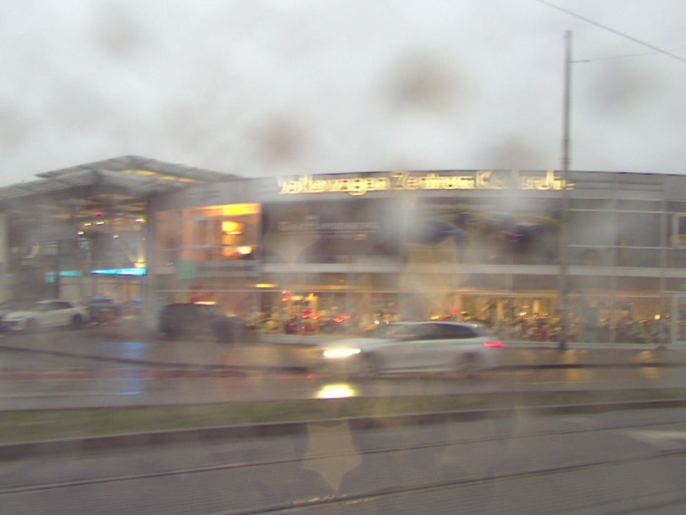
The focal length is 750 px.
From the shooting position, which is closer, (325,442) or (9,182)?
(325,442)

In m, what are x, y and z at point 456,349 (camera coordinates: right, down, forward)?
(2.77, 2.23, 19.54)

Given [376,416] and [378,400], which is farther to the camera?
[378,400]

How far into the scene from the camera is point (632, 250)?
34155 millimetres

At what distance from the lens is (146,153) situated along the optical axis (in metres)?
45.8

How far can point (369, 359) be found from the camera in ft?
60.6

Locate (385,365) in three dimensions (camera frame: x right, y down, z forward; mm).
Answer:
(982, 2539, 18726)

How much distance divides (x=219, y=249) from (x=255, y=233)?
10.4 feet

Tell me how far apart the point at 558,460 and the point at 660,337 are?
95.8 ft

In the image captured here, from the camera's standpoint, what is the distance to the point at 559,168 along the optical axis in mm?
32861

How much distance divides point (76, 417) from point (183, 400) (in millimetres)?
2060

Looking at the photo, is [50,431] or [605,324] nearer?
[50,431]

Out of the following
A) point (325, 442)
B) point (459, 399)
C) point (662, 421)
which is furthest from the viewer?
point (459, 399)

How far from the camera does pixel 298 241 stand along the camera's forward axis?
34.1m

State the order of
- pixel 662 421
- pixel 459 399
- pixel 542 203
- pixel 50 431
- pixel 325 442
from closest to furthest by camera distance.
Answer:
pixel 50 431 → pixel 325 442 → pixel 662 421 → pixel 459 399 → pixel 542 203

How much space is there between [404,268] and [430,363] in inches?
585

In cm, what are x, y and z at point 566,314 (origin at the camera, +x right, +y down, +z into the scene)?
(951, 244, 3490)

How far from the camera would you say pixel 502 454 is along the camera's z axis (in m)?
7.86

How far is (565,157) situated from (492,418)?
2424 cm

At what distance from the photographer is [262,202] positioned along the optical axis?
34.7m

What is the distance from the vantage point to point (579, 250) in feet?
112

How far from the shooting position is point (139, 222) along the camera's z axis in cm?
3863

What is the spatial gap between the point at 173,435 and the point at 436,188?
26.5 m
